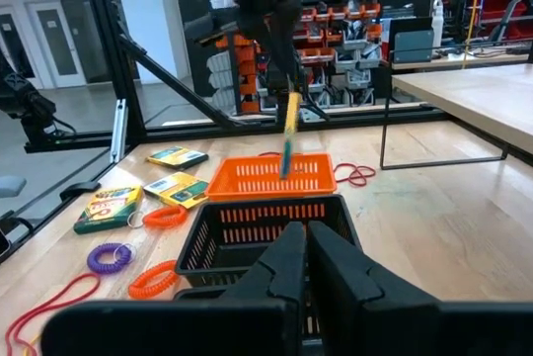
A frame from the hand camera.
- Looking at this photo's reflection in a mirror, which side of the picture is the orange coil at (143, 291) on, left or right?
- right
- If the image centre were the origin and the x-axis pointed left, would the orange coil at (143, 291)'s x value be negative or positive?
- positive
